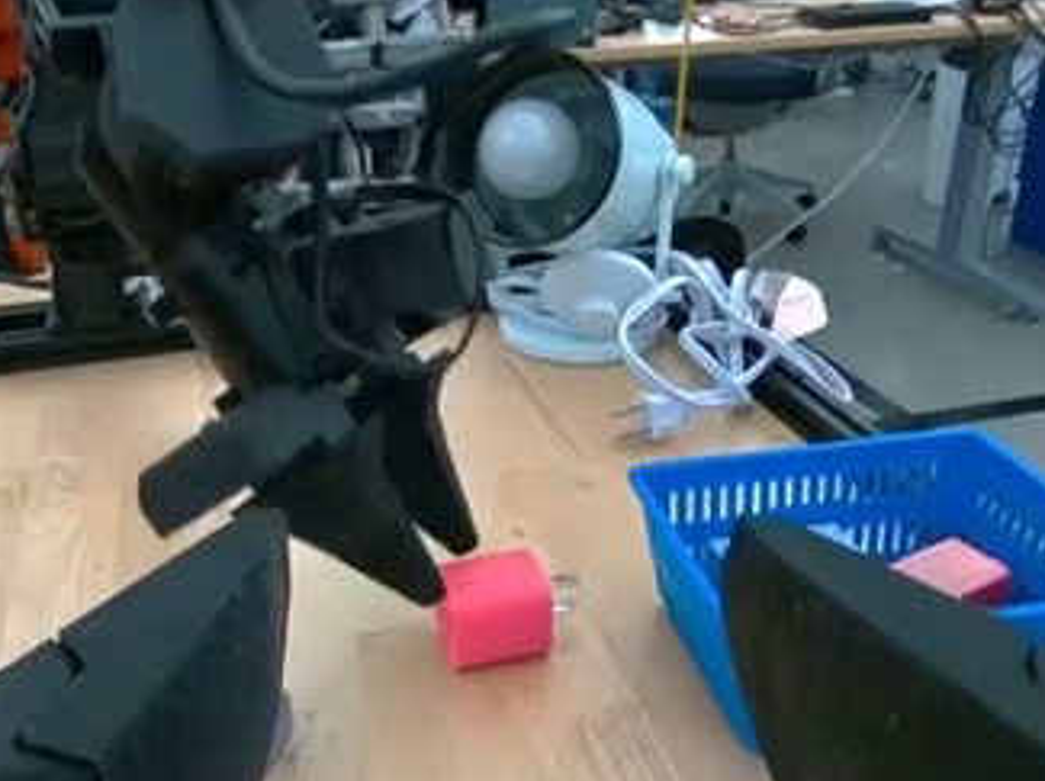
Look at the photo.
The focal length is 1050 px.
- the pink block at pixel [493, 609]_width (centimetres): 4.2
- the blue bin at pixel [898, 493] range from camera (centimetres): 43.4
